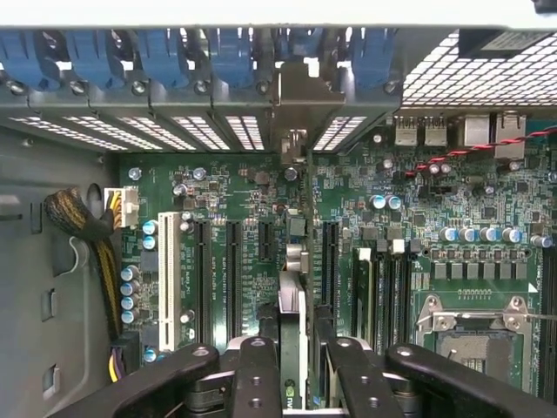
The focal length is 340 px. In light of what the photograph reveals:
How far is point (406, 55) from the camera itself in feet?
0.35

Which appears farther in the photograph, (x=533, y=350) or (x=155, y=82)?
(x=533, y=350)

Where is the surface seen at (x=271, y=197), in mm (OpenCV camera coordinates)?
(-4, -10, 221)

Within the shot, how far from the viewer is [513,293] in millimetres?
222

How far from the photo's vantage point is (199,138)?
0.17 metres

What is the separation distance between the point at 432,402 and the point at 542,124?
0.646 feet

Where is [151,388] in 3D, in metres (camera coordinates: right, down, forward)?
(-0.030, 0.043, 0.082)

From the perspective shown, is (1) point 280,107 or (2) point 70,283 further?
(2) point 70,283

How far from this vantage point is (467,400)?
3.23 inches

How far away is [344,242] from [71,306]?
16.2 centimetres

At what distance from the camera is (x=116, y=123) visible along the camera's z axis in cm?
13.6

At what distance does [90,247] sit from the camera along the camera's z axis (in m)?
0.20

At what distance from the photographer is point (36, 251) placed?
156 mm

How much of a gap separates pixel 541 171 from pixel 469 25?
200mm

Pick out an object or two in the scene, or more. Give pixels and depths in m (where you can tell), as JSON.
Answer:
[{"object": "gpu", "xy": [296, 287]}, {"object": "green motherboard", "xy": [418, 236], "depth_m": 0.221}]

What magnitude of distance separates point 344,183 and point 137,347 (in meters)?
0.17

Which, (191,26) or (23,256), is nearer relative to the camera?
(191,26)

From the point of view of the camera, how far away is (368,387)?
0.08 meters
